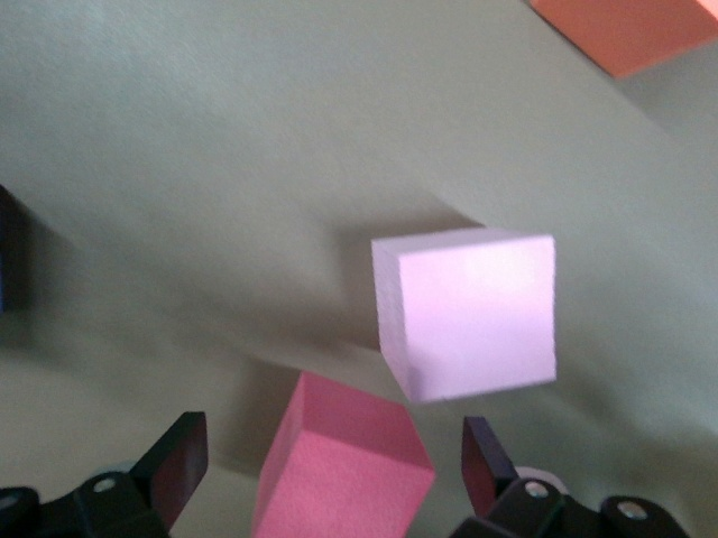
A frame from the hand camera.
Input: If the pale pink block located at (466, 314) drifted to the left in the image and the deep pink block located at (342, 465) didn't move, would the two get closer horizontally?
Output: Yes
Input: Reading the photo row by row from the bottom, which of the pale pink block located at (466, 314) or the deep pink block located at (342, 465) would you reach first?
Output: The deep pink block
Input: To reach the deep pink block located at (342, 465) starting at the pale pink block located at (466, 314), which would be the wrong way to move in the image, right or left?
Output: Right
